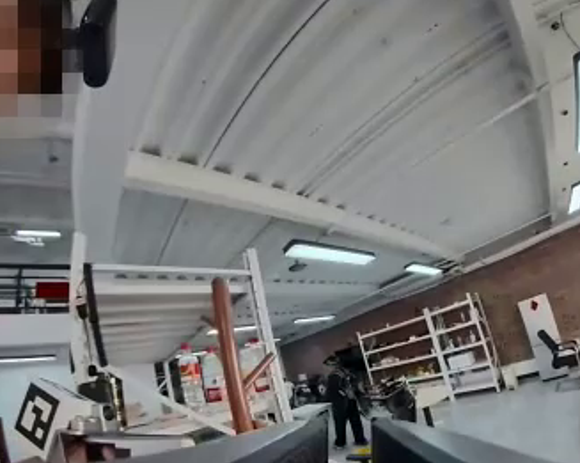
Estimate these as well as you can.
3D distance between point (309, 110) and point (454, 109) = 1.0 meters.
3D distance between point (556, 80) and point (259, 321) = 2.2 meters.
3D distance between point (389, 156) and point (355, 194) = 0.5 meters.
which nearer point (309, 110) or point (389, 156) = Point (309, 110).
point (476, 54) z distance from camera = 1.3 meters.
point (259, 321) z-depth = 0.9 meters.
nearest to cam (point (556, 80)|point (454, 109)) = Point (556, 80).
depth at point (355, 194) = 2.5 meters.
